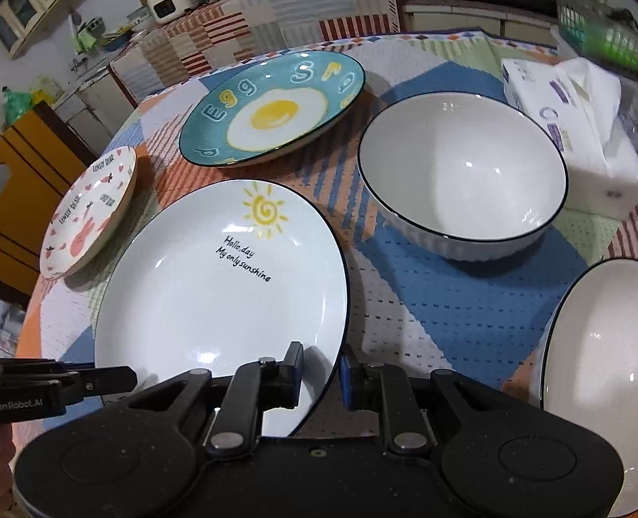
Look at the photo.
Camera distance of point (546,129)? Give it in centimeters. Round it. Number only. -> 15
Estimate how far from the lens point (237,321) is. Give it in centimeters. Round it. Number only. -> 20
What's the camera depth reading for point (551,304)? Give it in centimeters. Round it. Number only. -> 15
